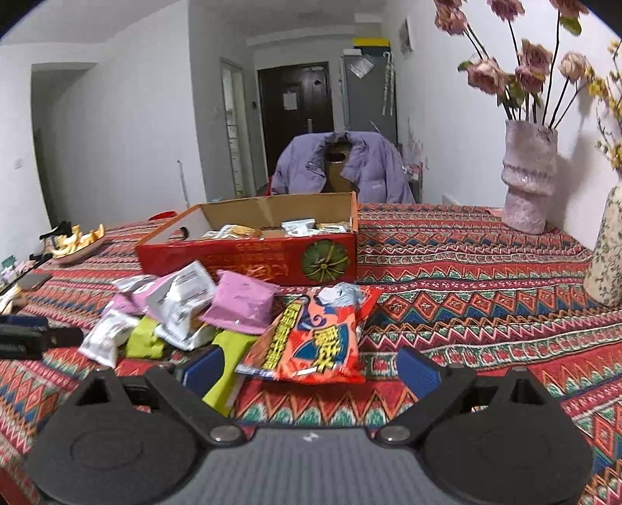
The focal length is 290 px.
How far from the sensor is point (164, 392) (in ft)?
0.229

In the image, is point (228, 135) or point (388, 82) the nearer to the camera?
point (388, 82)

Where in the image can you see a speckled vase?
[607,249]

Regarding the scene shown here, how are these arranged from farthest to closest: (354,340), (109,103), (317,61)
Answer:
(317,61) > (109,103) > (354,340)

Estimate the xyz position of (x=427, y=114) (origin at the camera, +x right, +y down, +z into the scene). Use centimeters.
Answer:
(74.5, -108.7, 155.1)

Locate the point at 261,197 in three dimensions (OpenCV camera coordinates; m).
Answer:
(-0.102, -0.164, 0.551)

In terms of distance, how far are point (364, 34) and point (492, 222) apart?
377.0 centimetres

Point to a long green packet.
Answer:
(228, 361)

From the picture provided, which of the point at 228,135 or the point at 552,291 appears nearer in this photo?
the point at 552,291

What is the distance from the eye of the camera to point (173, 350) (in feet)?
0.906

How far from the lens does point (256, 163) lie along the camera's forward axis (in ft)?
14.095

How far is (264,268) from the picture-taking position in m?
0.361

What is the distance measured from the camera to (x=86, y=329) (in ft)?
1.019

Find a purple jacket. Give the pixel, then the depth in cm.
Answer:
(376, 169), 116.3 cm

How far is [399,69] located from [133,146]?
2.870 metres

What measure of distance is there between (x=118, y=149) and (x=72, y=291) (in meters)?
3.151

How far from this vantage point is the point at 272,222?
567mm

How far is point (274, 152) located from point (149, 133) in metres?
2.470

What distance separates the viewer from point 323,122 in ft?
13.934

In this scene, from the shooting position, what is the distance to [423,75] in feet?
4.705
